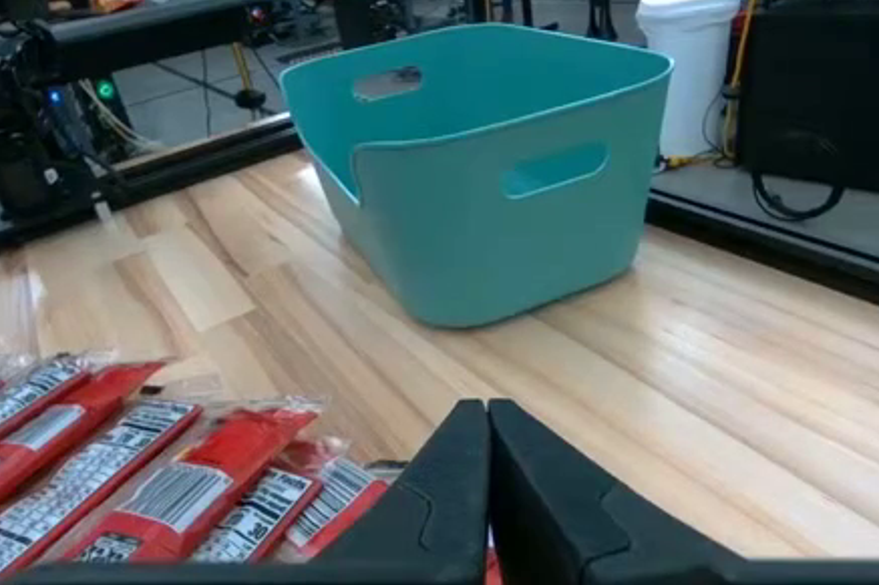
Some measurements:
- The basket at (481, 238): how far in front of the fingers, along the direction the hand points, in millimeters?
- 230 millimetres
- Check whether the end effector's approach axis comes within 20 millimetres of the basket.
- Nope
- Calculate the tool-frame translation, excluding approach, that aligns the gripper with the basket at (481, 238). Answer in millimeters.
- 17 millimetres to the right; 27 millimetres down
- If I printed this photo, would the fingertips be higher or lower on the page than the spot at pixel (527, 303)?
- Lower
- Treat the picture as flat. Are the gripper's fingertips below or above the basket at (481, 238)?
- Below
